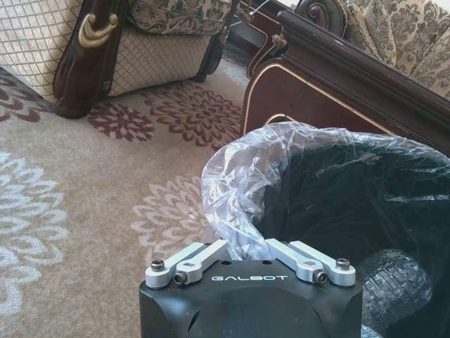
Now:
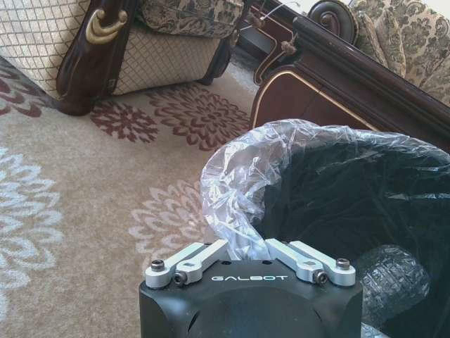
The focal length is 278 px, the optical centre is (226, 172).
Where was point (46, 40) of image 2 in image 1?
[41, 46]
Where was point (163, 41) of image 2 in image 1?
[154, 42]
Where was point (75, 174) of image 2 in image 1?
[76, 175]
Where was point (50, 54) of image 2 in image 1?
[46, 60]
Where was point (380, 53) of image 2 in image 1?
[370, 42]
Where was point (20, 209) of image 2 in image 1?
[26, 210]
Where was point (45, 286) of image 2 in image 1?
[55, 279]
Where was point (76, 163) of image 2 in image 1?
[77, 164]
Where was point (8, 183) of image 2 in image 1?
[13, 186]
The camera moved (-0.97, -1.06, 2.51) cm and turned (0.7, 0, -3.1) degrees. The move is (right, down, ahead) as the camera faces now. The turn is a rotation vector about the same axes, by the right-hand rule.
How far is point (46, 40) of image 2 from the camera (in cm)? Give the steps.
Match in image 1: (41, 46)
Lens distortion: small
Without the rotation = (41, 46) rotated by (-0.7, 0, 3.1) degrees = (49, 40)
Shift in x = 49 - 46 = 3 px, too small to triangulate
Depth by eye ≈ 64.8 cm
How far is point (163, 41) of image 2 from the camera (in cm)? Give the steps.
Match in image 1: (154, 42)
Lens distortion: small
Without the rotation = (154, 42) rotated by (-0.7, 0, 3.1) degrees = (161, 42)
Shift in x = 161 - 163 = -2 px, too small to triangulate
Depth by eye ≈ 91.7 cm
